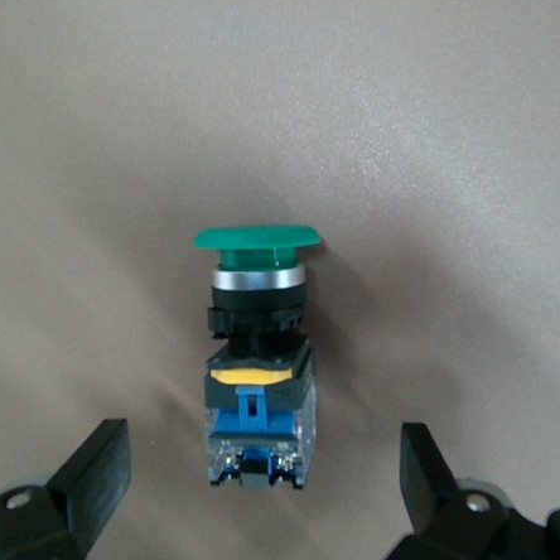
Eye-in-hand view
fingertips to the button near 259,371 (inches)	1.5
